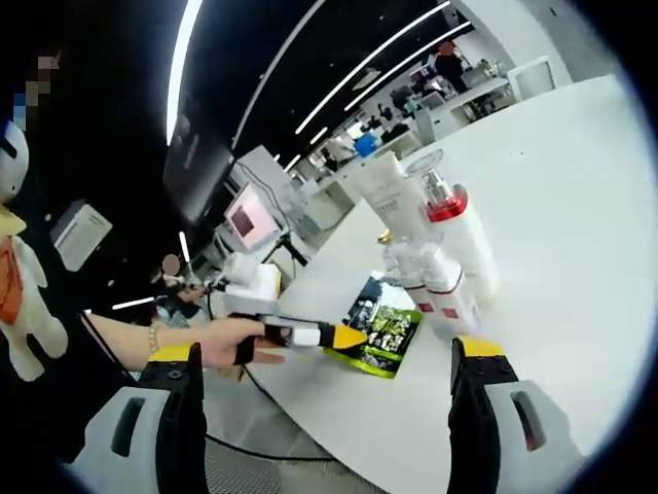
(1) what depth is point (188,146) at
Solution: 66.2 cm
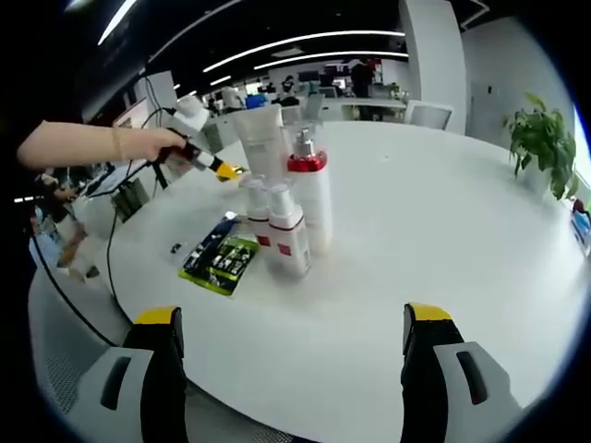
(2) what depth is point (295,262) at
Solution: 21.5 cm
